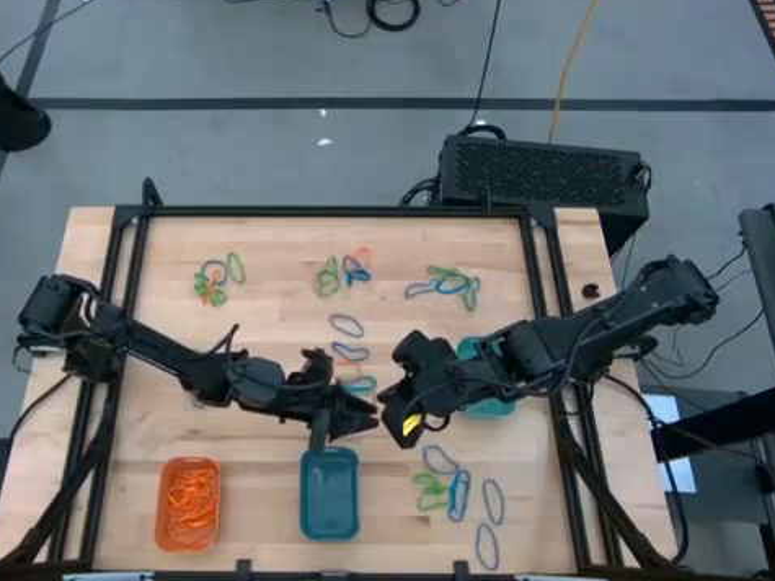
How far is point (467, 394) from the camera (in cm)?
58.1
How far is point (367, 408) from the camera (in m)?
0.809
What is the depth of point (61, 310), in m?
0.678
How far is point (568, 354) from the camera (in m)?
0.601
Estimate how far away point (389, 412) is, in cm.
66.8
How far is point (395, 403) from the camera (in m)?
0.678
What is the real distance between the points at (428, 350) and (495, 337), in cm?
10.5
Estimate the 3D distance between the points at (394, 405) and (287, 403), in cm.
16.8
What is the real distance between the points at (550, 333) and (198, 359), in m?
0.474
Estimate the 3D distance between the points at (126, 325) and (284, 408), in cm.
25.2
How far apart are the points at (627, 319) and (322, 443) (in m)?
0.410
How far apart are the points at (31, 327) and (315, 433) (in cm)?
39.3
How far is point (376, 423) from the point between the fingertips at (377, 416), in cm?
2.4
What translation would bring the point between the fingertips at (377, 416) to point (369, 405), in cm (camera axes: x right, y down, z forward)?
-1.1, -1.4, 1.6
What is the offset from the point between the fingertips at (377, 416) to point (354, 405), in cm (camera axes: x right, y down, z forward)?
-3.4, -1.3, 2.1
